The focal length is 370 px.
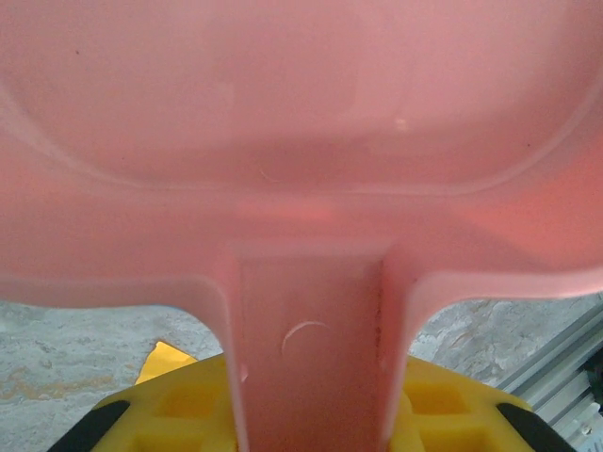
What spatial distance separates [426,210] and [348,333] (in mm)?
28

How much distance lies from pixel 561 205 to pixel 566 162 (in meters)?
0.012

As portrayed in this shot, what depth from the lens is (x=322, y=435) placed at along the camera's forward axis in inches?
2.43

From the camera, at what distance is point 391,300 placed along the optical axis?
2.08 inches

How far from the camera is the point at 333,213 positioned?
0.067 metres

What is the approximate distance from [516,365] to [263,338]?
1.307ft

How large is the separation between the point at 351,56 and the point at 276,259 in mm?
44

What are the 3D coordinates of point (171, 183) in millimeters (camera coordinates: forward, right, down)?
(76, -28, -9)

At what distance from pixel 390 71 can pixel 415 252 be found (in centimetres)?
4.0

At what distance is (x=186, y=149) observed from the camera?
0.075m

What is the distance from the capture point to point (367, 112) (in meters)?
0.076

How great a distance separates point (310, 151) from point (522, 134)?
0.144 ft

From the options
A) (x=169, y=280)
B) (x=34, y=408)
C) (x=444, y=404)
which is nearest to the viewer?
(x=169, y=280)

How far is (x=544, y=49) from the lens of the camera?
2.85 inches

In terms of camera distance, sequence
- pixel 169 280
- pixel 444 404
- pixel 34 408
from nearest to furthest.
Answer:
pixel 169 280
pixel 444 404
pixel 34 408

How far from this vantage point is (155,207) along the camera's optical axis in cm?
6.9

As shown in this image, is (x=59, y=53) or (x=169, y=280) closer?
(x=169, y=280)

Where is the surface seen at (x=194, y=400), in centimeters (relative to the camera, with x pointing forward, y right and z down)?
(7.1, -2.2, 3.4)

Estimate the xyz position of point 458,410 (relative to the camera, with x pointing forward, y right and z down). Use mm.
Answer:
(66, 27, 33)

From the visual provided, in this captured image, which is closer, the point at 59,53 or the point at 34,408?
the point at 59,53

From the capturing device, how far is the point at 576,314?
1.302 ft

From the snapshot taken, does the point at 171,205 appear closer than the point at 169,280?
No

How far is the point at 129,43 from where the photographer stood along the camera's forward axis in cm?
6.9
